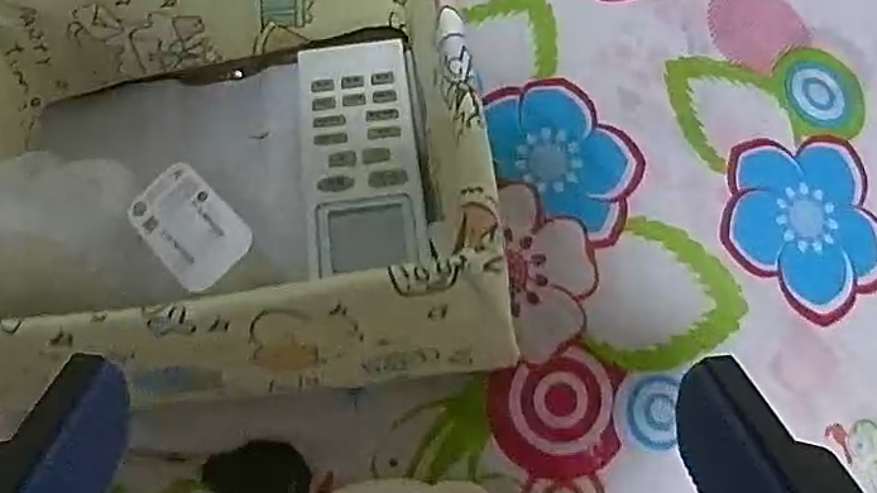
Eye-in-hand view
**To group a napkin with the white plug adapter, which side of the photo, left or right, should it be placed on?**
Left.

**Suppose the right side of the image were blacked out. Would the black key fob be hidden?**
No.

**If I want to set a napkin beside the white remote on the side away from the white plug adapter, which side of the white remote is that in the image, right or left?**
Right.

